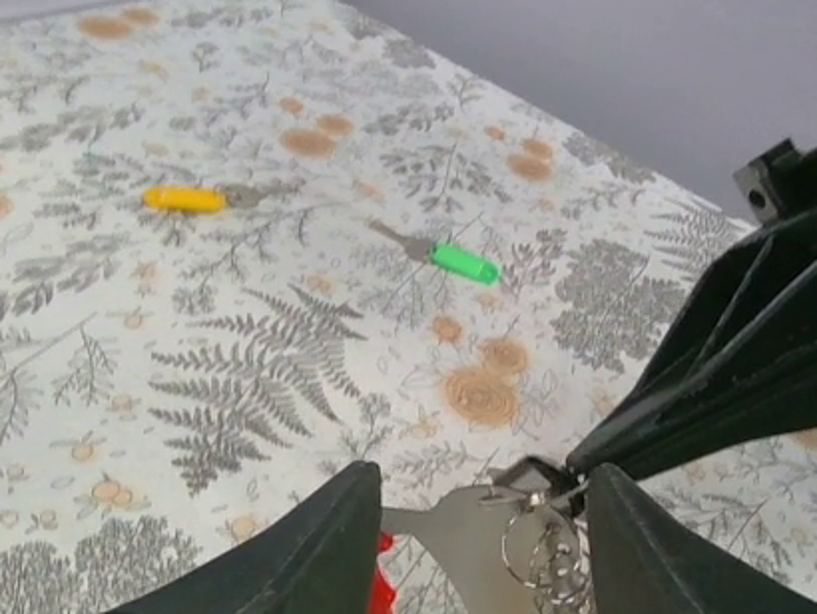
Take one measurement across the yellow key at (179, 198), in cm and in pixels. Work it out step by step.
Actual size ≈ 4.7 cm
Opposite edges: (144, 195), (225, 202)
Size in pixels = √((225 − 144)² + (202 − 195)²) = 81 px
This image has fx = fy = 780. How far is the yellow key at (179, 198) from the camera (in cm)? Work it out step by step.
Depth = focal length × actual size / size in pixels = 780 × 4.7 / 81 = 45.3 cm
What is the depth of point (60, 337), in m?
0.378
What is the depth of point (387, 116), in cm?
63.5
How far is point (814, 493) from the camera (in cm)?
45.9
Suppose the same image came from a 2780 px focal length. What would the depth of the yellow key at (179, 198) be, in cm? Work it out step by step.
Depth = focal length × actual size / size in pixels = 2780 × 4.7 / 81 = 161.3 cm
